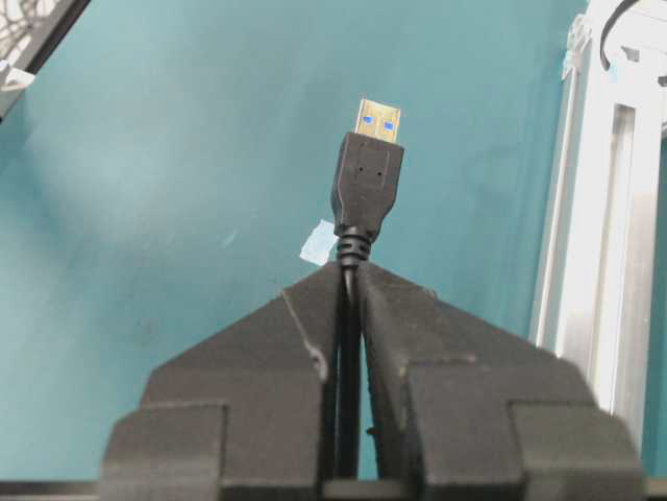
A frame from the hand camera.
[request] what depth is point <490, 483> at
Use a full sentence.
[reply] The distance between the lens and point <490, 483> is 0.065 m.
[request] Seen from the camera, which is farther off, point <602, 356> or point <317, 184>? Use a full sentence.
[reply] Comparing point <317, 184> and point <602, 356>, the more distant object is point <317, 184>.
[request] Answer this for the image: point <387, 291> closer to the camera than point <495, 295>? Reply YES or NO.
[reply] YES
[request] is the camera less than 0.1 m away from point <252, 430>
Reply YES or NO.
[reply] YES
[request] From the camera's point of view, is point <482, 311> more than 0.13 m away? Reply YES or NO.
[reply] YES
